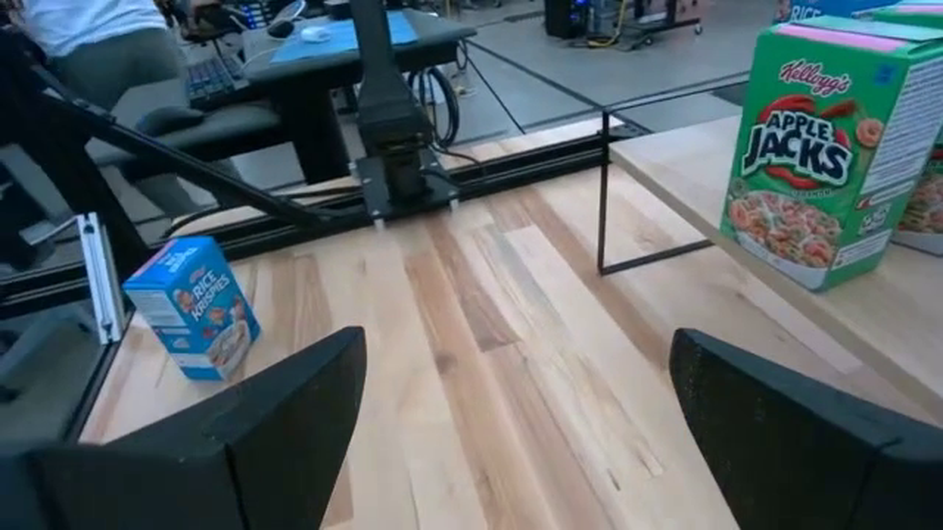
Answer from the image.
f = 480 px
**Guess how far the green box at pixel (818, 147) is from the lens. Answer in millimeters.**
Looks like 227 millimeters.

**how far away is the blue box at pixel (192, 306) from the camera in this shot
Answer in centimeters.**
I'd say 41.7 centimeters.

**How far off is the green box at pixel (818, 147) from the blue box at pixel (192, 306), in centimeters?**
I'd say 46.6 centimeters.

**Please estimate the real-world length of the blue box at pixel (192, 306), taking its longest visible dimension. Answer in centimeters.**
Best guess, 13.2 centimeters.

